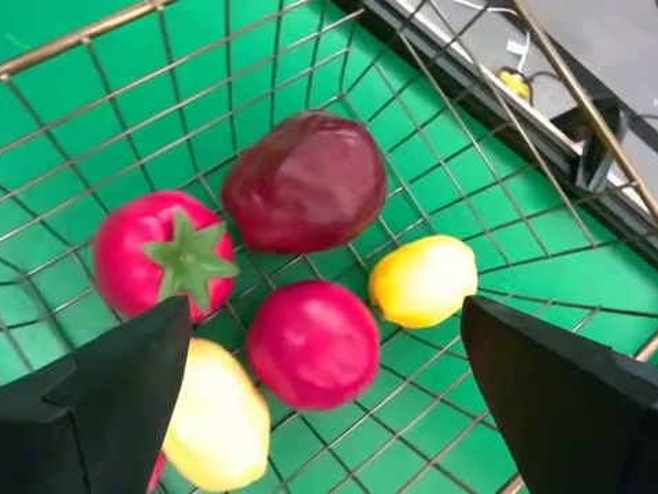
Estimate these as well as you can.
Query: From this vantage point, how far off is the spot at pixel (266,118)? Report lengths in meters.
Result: 0.292 meters or so.
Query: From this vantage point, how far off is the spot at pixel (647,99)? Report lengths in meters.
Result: 1.642 meters or so.
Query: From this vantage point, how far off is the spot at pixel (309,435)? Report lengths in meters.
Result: 0.268 meters or so.
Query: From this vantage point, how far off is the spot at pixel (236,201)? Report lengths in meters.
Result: 0.227 meters or so.
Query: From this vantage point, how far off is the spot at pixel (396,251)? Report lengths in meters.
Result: 0.266 meters or so.
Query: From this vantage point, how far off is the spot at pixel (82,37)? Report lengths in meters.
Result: 0.144 meters or so.
